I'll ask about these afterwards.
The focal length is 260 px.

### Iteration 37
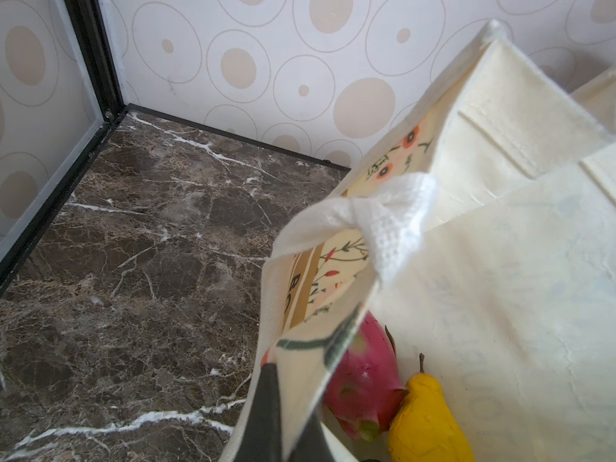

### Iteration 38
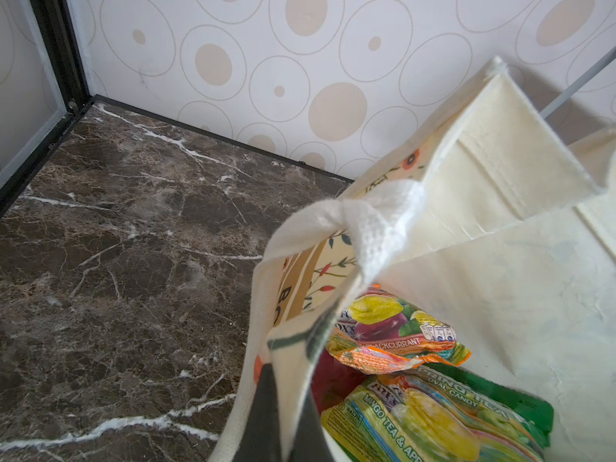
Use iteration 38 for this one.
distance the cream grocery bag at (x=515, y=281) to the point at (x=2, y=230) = 49.4 centimeters
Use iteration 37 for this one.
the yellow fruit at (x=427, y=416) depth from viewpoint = 23.7 centimeters
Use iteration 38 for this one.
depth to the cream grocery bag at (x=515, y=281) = 22.0 centimeters
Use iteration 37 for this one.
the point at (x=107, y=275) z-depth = 27.9 centimeters
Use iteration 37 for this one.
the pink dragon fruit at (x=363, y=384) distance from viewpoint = 24.0 centimeters
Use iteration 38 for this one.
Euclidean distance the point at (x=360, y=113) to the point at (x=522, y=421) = 43.5 centimeters
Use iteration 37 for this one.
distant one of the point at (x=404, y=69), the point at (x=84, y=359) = the point at (x=404, y=69)
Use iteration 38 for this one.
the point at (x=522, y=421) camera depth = 22.2 centimeters
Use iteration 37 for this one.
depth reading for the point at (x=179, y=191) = 36.9 centimeters
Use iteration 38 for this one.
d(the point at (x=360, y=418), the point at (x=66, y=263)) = 32.4 centimeters
